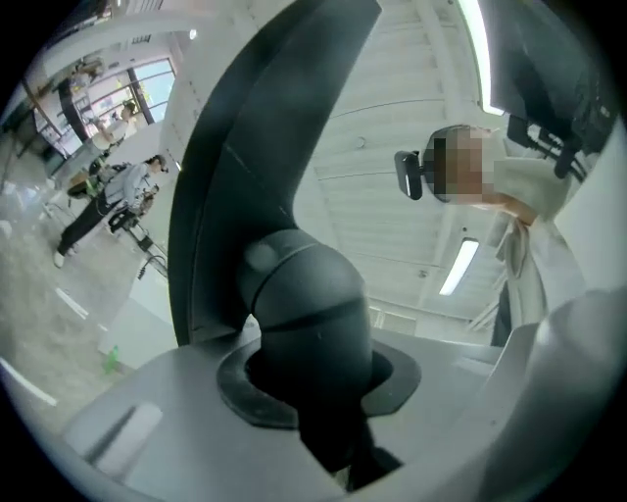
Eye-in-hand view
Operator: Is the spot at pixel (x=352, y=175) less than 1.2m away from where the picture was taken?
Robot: no
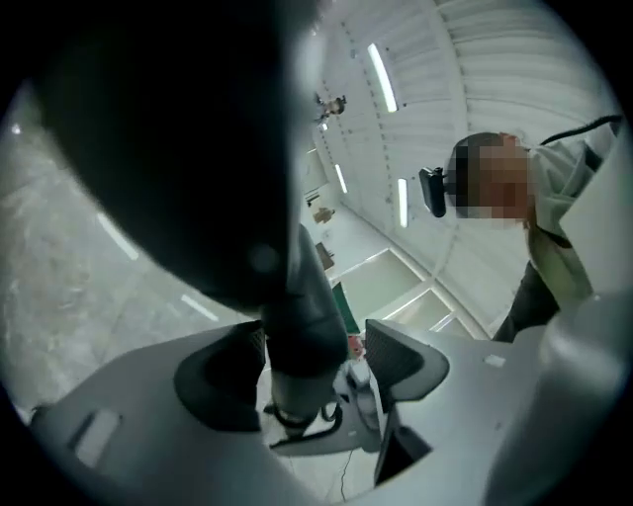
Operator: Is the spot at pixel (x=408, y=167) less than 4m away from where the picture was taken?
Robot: yes
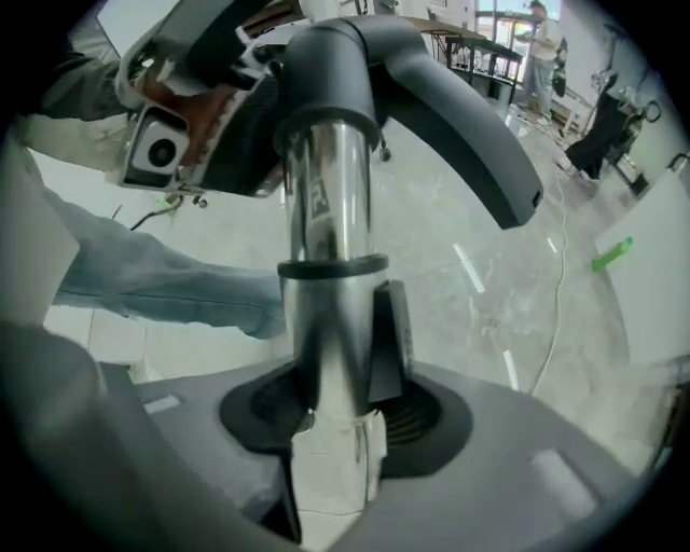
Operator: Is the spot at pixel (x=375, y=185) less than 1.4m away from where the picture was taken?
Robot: yes
